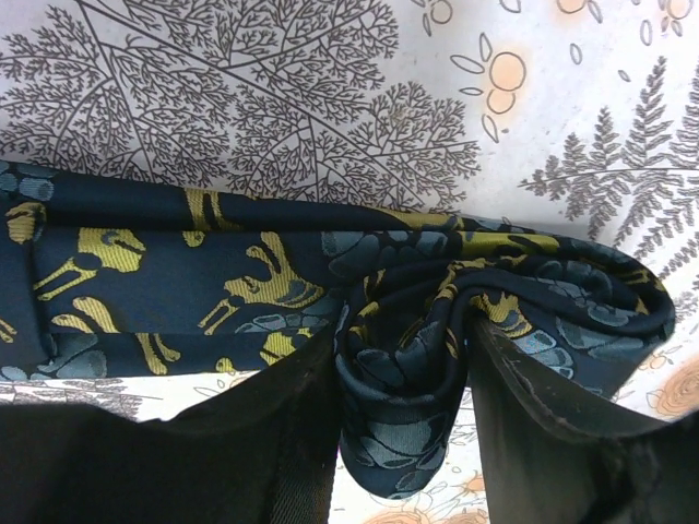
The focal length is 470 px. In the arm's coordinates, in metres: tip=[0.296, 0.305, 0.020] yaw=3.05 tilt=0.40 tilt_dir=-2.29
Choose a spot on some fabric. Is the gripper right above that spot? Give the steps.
Fabric: at (130, 278)
Where the gripper would land: (410, 325)
Gap right in the image ≈ -0.072 m
Gap up in the image ≈ 0.031 m
Image right, in the arm's axes = (cos(yaw), sin(yaw)) = (cos(3.05), sin(3.05)) = (-0.996, 0.091)
Image up, in the arm's axes = (-sin(yaw), cos(yaw)) = (-0.091, -0.996)
Move = gap right × image right + gap up × image up = -0.072 × (-0.996, 0.091) + 0.031 × (-0.091, -0.996) = (0.069, -0.037) m
Goal = tip + move = (0.296, 0.305) + (0.069, -0.037) = (0.365, 0.268) m
Length of the move = √(0.069² + (-0.037)²) = 0.078 m
Lined up (within 0.02 m)? 0.078 ≥ 0.02, so no
